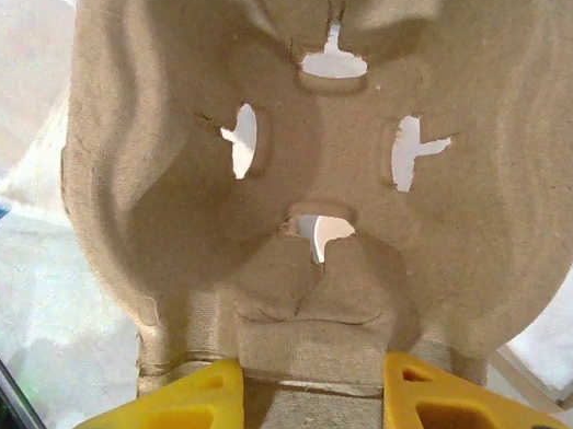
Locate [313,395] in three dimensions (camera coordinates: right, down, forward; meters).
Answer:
(0.006, 0.037, 0.086)

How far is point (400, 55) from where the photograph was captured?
120 millimetres

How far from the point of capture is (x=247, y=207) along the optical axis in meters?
0.12

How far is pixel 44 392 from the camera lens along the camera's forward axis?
0.53 meters

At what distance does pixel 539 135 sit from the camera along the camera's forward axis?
0.276ft

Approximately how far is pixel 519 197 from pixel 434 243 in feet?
0.10

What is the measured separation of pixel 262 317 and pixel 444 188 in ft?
0.18

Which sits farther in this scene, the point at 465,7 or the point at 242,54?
the point at 242,54

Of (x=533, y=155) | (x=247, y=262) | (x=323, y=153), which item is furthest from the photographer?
(x=323, y=153)

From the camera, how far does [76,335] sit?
55.5cm

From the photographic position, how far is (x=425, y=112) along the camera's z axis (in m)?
0.12

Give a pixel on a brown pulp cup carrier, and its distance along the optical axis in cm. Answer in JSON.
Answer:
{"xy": [333, 120], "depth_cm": 13.2}

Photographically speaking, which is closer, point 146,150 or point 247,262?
point 146,150

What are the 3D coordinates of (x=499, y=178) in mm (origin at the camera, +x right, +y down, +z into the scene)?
(45, -8, 90)

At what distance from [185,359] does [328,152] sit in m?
0.07

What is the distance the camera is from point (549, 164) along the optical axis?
8.3 centimetres

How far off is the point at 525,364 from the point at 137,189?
44.9 centimetres

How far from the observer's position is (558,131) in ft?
0.27
